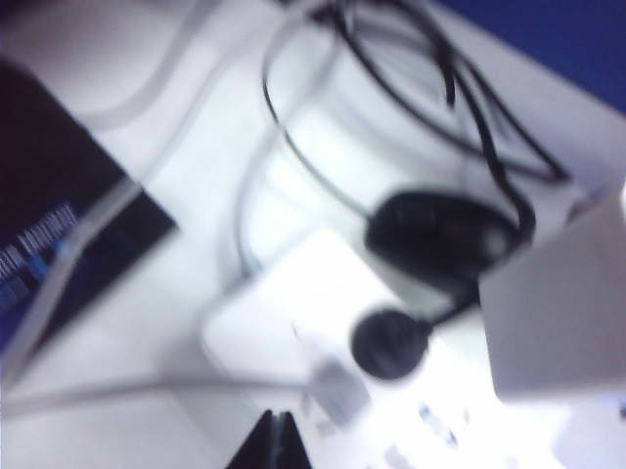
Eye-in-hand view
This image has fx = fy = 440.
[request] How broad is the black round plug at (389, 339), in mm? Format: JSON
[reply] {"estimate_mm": 34}
